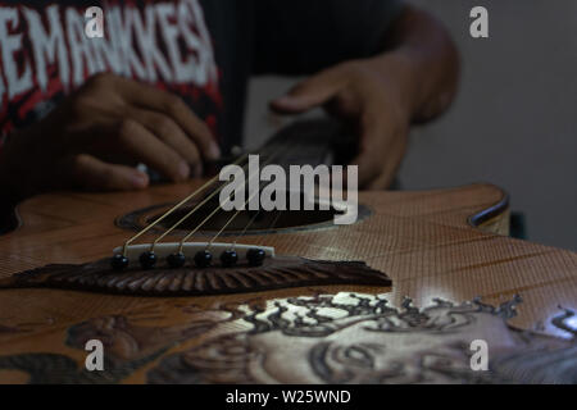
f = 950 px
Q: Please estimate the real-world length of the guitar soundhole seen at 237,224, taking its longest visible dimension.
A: 4.7 in or so.
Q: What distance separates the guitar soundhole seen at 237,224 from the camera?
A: It's roughly 17.7 in from the lens.
